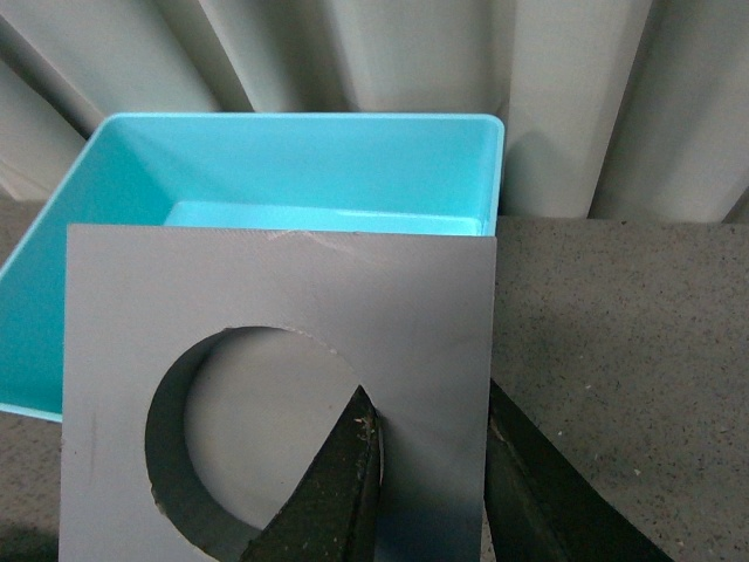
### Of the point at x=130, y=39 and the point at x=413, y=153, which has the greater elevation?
the point at x=130, y=39

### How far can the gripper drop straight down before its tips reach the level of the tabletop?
approximately 220 mm

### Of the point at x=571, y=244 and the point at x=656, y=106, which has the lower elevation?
the point at x=571, y=244

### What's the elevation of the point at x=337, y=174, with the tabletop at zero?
approximately 48 mm

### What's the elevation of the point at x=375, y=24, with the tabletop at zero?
approximately 160 mm

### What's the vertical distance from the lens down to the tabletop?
approximately 318 mm

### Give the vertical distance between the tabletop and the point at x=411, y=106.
approximately 96 mm

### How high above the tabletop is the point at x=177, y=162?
approximately 55 mm

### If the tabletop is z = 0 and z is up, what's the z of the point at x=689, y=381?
approximately 0 mm

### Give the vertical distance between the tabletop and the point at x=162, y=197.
approximately 20 mm

